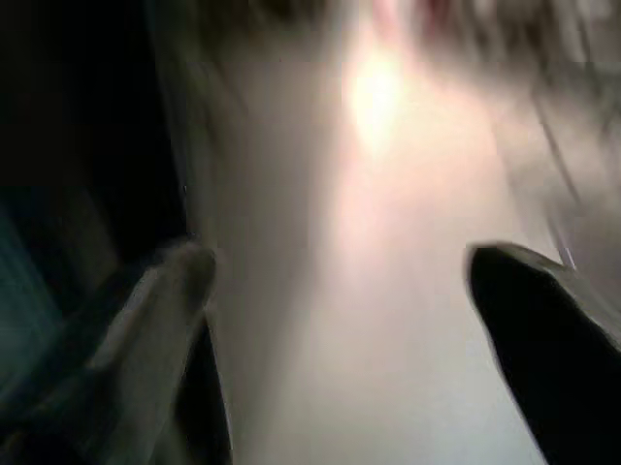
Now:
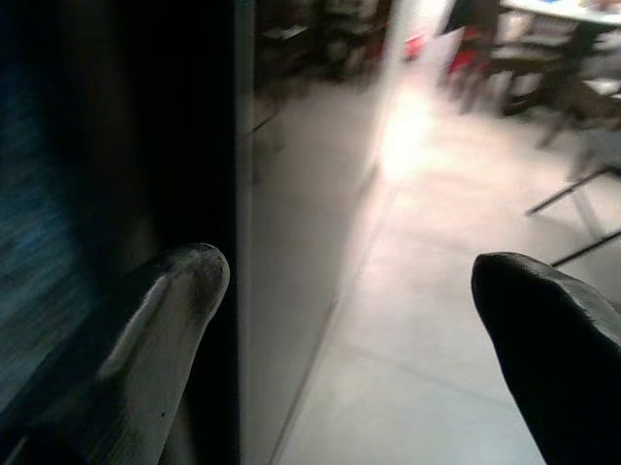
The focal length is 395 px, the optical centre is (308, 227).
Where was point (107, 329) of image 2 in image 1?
on the gripper
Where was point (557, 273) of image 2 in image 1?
on the gripper
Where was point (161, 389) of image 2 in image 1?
on the gripper
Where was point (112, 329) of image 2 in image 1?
on the gripper
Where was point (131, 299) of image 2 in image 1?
on the gripper
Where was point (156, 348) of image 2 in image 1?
on the gripper
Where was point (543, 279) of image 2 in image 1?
on the gripper
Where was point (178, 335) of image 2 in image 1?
on the gripper
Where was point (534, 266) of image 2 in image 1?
on the gripper
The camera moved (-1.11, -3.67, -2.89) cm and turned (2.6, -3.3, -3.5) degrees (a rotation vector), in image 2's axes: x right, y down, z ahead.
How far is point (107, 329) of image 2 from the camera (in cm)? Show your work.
In image 1: it moves with the camera, so can't triangulate
Depth by eye ≈ 6.3 cm
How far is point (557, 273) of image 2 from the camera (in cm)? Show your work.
In image 1: it moves with the camera, so can't triangulate
Depth by eye ≈ 8.0 cm
